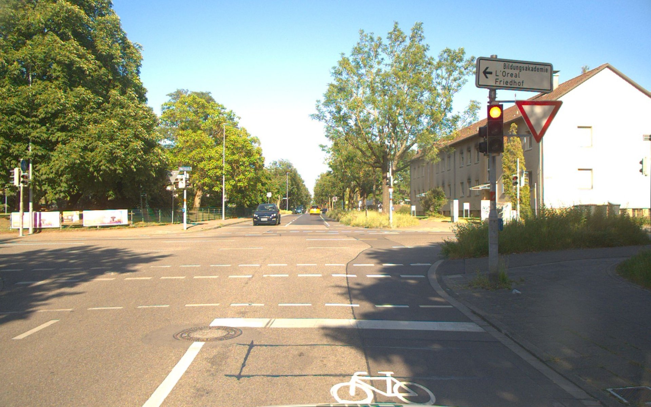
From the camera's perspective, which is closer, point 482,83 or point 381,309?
point 381,309

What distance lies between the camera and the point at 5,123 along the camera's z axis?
28.0 meters

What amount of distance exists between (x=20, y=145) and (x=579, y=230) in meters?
27.6

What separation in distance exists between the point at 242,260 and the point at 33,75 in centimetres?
2179

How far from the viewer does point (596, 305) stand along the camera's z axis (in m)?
7.64

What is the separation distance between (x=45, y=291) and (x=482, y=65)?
8.75 metres

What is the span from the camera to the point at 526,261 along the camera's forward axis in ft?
39.6

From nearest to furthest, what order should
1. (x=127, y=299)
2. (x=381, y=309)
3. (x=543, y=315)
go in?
1. (x=543, y=315)
2. (x=381, y=309)
3. (x=127, y=299)

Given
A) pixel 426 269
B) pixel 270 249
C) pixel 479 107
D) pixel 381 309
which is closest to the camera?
pixel 381 309

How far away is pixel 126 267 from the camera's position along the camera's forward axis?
13332mm

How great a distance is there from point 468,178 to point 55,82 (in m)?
35.5

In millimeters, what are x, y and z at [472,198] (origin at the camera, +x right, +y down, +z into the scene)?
(13038, -111, 50307)

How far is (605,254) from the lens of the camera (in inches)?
469

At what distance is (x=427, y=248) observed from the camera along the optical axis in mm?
17860

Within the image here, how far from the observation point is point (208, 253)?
54.4 feet

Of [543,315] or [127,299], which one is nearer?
[543,315]

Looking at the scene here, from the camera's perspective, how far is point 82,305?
8.38 metres

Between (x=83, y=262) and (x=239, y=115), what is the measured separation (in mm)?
43676

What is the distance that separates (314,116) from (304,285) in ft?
97.5

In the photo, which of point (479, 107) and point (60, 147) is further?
point (479, 107)

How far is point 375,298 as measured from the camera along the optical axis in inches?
343

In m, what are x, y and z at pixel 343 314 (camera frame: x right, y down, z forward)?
(0.18, 1.47, 7.38)

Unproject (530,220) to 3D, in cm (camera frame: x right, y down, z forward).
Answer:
(536, 52, 1469)
